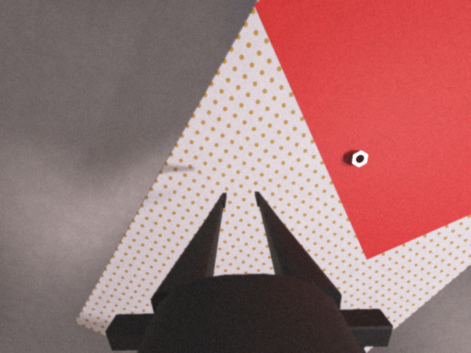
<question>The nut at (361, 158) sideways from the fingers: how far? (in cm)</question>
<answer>right by 17.0</answer>
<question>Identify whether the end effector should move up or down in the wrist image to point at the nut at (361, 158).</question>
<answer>up</answer>
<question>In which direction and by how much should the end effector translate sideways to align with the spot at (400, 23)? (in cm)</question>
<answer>right by 19.0</answer>
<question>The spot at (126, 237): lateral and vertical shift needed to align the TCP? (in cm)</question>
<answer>left by 17.9, down by 11.0</answer>
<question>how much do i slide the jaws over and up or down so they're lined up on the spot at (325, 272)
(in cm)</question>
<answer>right by 14.7, down by 17.8</answer>
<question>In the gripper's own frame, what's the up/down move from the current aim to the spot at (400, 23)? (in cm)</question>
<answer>up by 17.9</answer>
